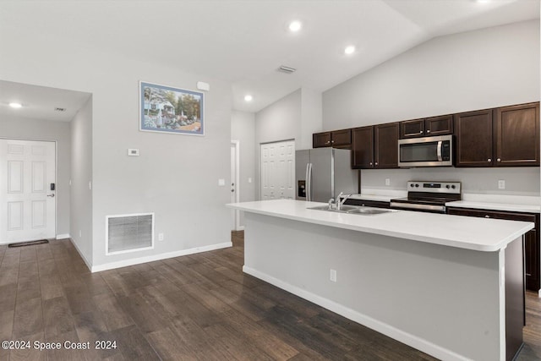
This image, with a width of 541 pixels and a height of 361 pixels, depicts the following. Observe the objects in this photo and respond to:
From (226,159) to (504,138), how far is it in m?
3.86

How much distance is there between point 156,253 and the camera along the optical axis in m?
4.45

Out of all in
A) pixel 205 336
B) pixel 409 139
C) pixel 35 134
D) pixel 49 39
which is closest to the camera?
pixel 205 336

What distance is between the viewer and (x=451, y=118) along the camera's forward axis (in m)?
4.02

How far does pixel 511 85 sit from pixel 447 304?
321 cm

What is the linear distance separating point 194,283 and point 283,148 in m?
3.47

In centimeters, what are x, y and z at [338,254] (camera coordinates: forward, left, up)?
(272, -61, -67)

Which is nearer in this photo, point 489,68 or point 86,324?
point 86,324

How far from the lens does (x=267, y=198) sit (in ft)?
21.7

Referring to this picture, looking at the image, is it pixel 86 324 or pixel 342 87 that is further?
pixel 342 87

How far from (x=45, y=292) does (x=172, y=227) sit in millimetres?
1689

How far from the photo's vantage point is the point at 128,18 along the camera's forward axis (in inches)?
131

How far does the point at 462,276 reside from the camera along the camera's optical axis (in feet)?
6.37

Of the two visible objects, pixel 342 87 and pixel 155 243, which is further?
pixel 342 87

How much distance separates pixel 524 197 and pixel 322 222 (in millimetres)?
2947

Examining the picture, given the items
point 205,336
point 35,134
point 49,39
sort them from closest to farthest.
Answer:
point 205,336 → point 49,39 → point 35,134

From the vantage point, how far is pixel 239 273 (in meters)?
3.83

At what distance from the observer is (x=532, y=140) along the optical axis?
11.0 feet

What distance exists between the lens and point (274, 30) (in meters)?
3.75

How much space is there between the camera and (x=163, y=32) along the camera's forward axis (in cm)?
363

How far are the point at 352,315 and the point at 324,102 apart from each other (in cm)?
437

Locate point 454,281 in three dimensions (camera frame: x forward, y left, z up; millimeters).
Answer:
(1979, -1202, -663)

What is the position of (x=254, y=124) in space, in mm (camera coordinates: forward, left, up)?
(6906, 357, 1274)
